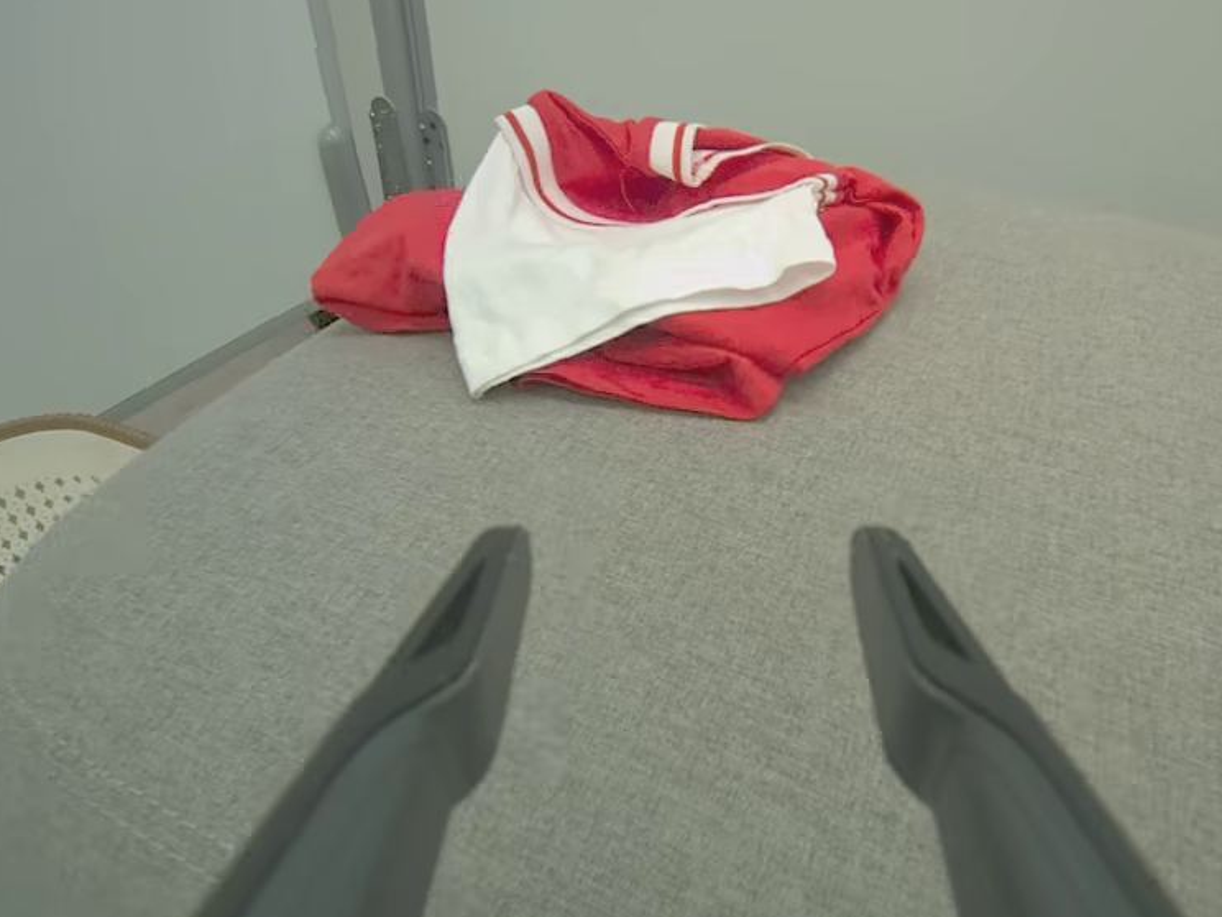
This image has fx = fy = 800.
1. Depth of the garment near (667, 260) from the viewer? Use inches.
10.7 in
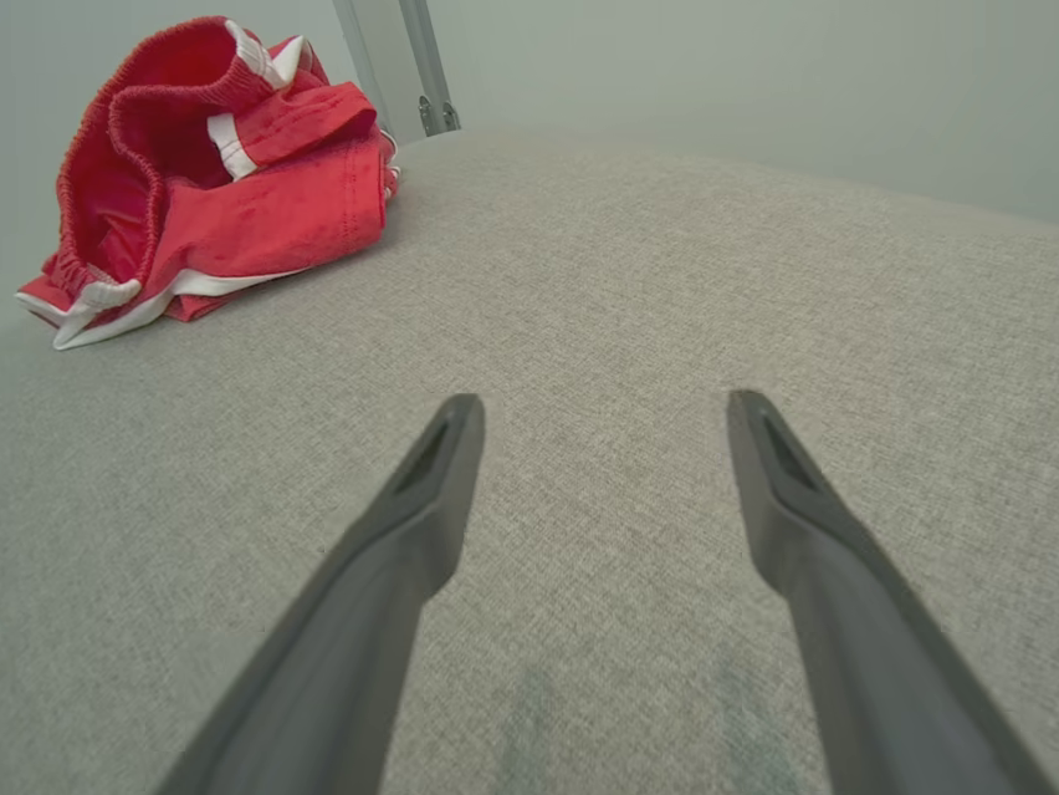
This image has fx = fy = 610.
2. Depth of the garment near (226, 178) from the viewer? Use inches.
13.5 in
